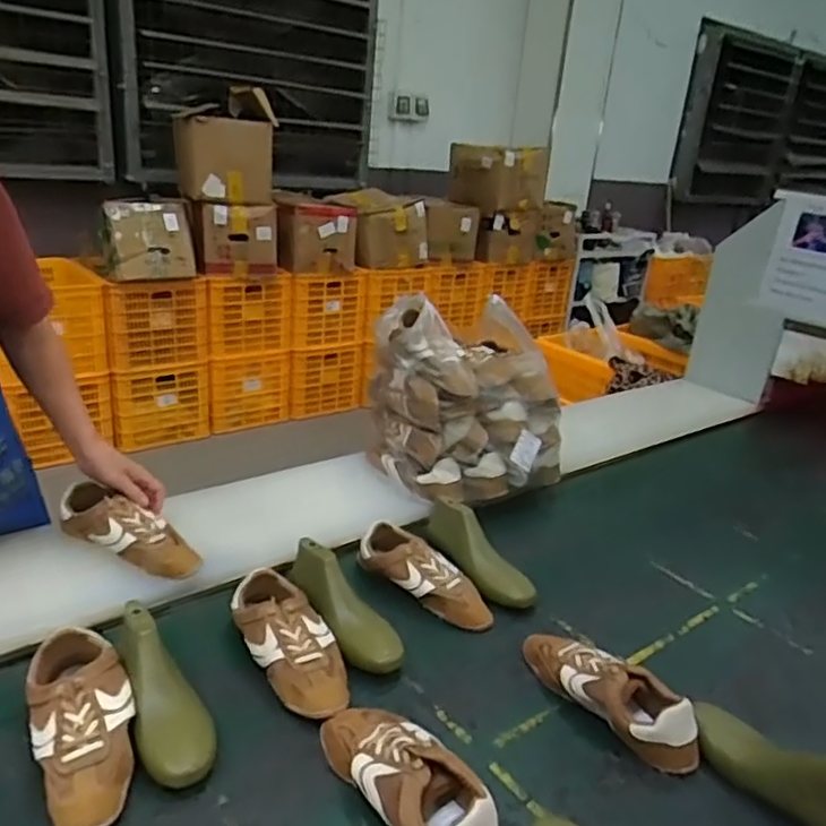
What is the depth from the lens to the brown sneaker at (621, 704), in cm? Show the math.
Edges: (527, 637), (697, 768)
Physical size across the line of sight ≈ 27.5 cm
Size in pixels = √((697 − 527)² + (768 − 637)²) = 215 px
Focal length ≈ 700 px
Distance = focal length × physical size ÷ size in pixels = 700 × 27.5 ÷ 215 = 89.5 cm
